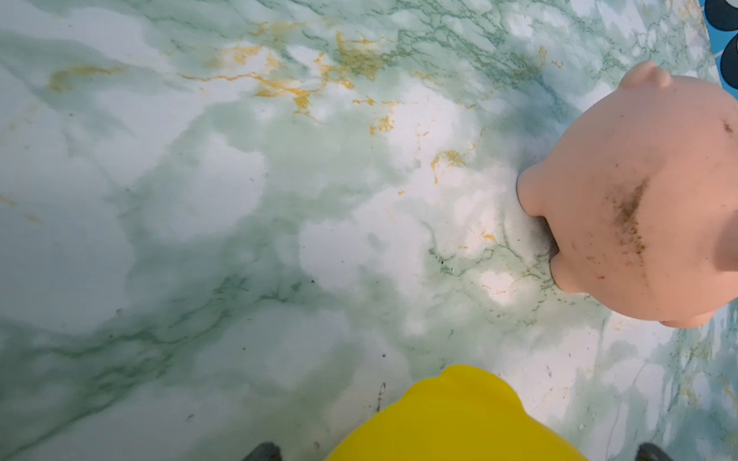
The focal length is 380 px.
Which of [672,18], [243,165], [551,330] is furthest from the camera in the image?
[672,18]

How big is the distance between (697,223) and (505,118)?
104 mm

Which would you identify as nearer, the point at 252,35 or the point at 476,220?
the point at 252,35

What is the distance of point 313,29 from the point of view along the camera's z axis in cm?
15.7

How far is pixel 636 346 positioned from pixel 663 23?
294 millimetres

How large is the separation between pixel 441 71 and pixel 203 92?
10.2cm

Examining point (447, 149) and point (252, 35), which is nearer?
point (252, 35)

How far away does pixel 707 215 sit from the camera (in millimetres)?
119

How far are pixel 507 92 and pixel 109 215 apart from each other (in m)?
0.178

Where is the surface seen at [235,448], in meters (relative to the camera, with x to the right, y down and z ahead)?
(-0.037, 0.060, 0.119)

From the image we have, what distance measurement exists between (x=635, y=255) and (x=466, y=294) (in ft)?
0.236

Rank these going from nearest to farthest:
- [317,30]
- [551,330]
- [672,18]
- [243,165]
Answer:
[243,165] → [317,30] → [551,330] → [672,18]

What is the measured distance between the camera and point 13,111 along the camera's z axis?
117 millimetres

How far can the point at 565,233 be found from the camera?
16.6cm

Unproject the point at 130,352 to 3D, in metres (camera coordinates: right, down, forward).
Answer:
(-0.061, 0.031, 0.115)

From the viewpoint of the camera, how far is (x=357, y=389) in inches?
5.36

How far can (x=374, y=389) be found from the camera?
139 mm

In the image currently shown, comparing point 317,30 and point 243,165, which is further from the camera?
point 317,30

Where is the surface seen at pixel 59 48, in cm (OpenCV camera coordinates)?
(-7.9, -4.4, 12.3)

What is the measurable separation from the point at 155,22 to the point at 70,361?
0.093 metres

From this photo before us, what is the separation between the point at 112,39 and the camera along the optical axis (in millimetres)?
129

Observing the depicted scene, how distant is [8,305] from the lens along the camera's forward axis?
108 mm

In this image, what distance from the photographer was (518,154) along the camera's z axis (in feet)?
0.640
